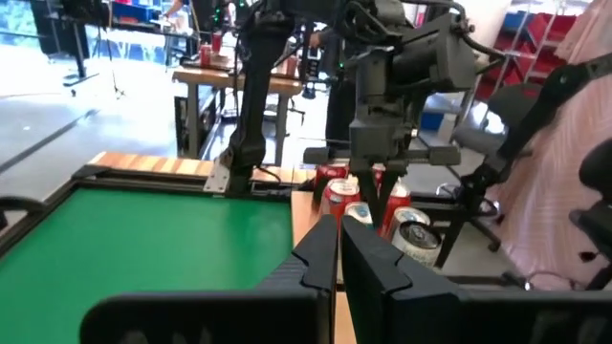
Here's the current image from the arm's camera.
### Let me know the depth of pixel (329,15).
About 424 millimeters.

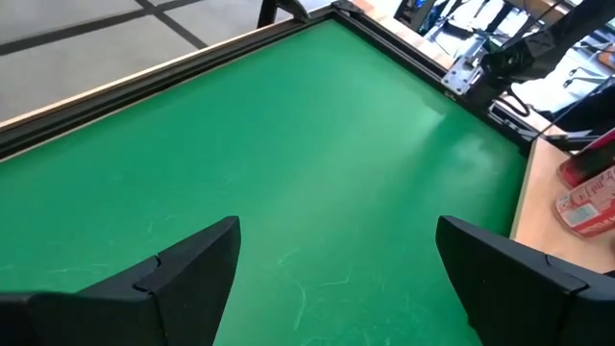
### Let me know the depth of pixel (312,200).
About 401 millimeters.

